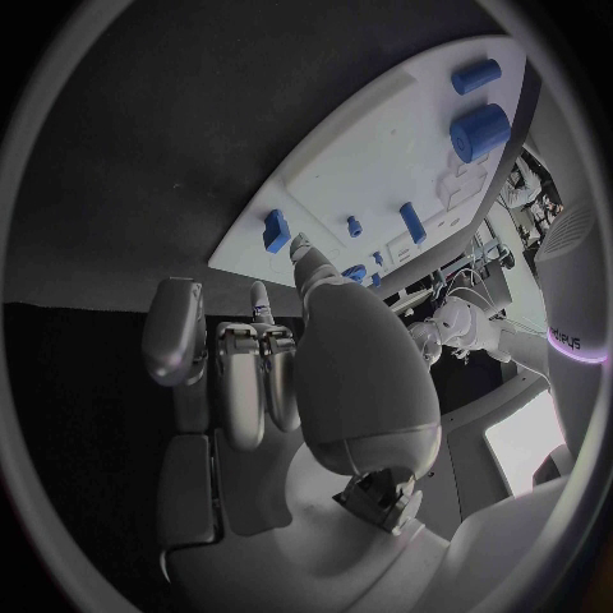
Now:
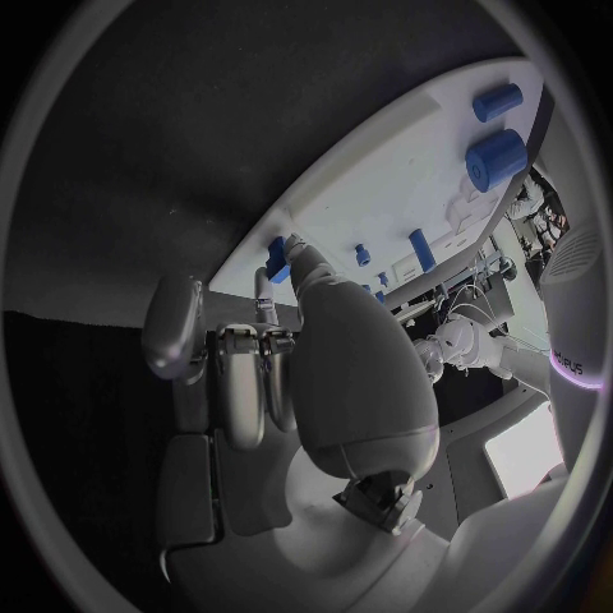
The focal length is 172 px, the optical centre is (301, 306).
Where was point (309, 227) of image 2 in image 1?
[302, 198]
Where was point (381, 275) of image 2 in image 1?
[375, 254]
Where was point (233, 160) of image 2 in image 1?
[231, 136]
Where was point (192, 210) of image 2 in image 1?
[193, 184]
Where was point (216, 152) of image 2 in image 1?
[216, 129]
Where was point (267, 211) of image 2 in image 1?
[263, 184]
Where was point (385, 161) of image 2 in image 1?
[369, 132]
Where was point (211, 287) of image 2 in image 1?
[210, 264]
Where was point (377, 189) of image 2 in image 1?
[364, 159]
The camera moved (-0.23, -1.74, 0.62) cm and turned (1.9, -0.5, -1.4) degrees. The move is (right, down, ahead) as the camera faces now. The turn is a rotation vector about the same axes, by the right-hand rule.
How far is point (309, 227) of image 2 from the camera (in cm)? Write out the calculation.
Match in image 1: (302, 198)
Lens distortion: too large to triangulate
Depth by eye: about 11.3 cm
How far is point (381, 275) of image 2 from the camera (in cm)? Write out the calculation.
Match in image 1: (375, 254)
Lens distortion: too large to triangulate
Depth by eye: about 26.9 cm
